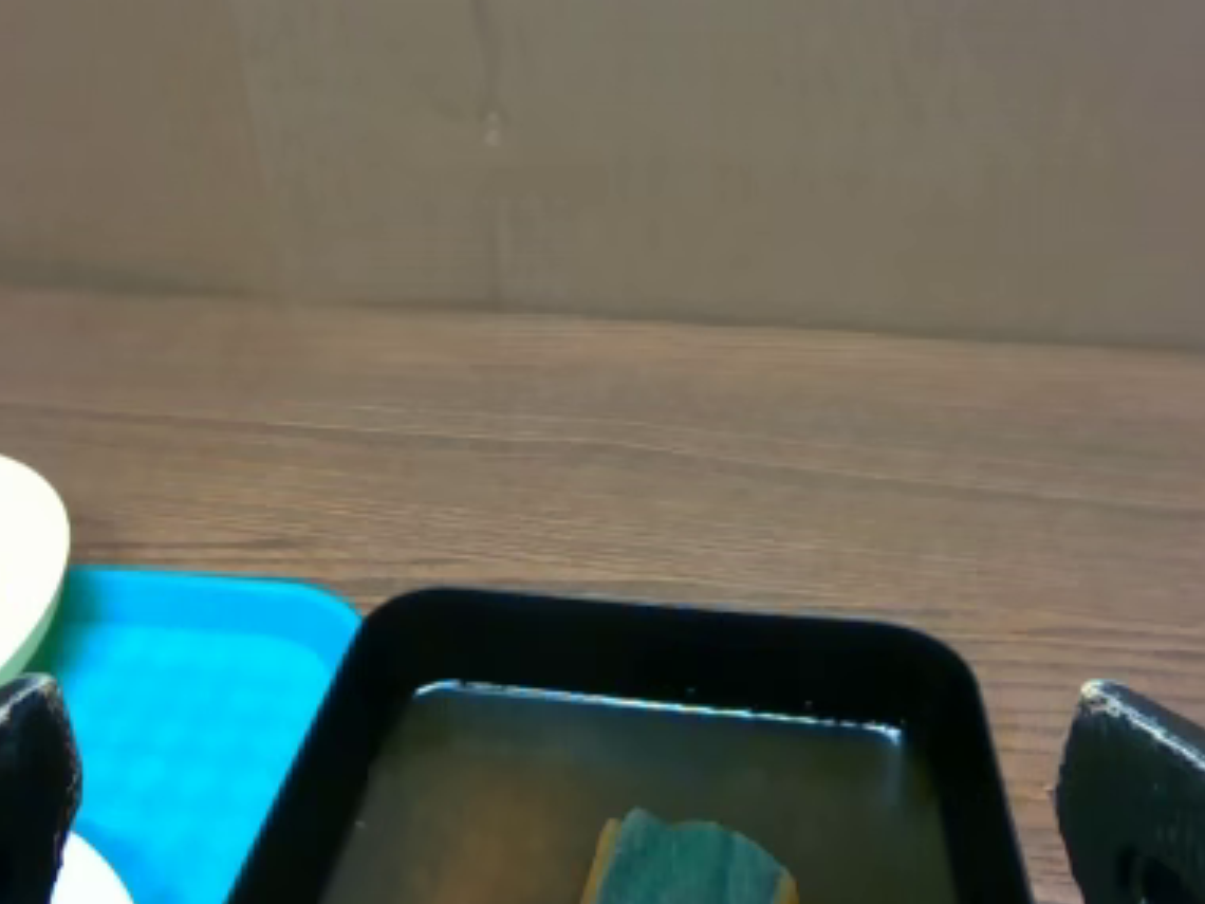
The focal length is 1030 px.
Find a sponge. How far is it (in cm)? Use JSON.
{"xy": [686, 880], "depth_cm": 25.0}
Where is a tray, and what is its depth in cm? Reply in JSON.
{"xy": [531, 712], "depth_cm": 33.7}
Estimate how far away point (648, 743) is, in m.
0.323
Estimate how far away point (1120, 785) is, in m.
0.085
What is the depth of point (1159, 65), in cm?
52.2
